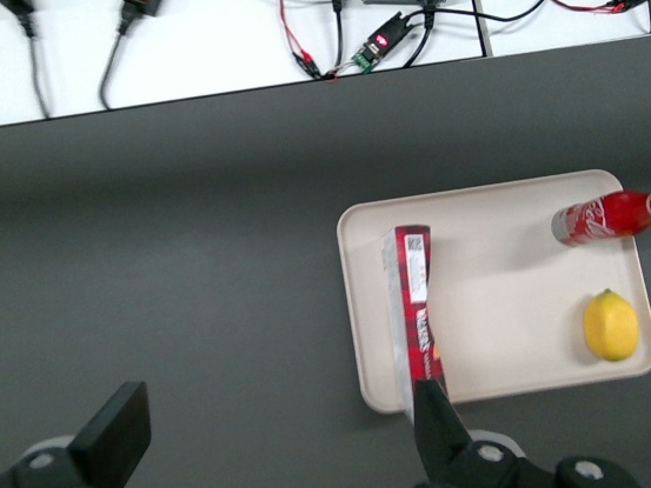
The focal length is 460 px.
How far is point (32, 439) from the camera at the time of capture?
22.66 inches

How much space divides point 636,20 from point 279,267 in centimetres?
60.2

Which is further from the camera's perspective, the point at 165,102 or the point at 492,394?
the point at 165,102

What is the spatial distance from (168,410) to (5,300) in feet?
0.870

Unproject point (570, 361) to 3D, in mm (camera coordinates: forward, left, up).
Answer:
(586, -310, -149)

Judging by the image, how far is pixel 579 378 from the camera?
584 millimetres

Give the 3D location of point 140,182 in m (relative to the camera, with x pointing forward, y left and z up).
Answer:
(0.609, 0.251, 0.083)

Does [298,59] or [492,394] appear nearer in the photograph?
[492,394]

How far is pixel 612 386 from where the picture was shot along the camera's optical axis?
1.920ft

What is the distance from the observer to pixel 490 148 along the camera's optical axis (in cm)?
61.6

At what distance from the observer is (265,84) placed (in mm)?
630

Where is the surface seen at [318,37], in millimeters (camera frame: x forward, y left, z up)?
(638, 10, 292)

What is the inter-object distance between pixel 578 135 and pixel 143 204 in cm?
59.3

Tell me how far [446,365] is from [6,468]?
577 mm

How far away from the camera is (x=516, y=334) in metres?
0.590

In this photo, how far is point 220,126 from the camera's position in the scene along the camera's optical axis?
0.618 m

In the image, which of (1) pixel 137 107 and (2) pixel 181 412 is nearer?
(2) pixel 181 412

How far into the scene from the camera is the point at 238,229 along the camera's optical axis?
603mm

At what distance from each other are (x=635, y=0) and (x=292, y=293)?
2.053 feet

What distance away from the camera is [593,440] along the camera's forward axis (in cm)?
57.9

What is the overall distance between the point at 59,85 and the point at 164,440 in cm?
50.7
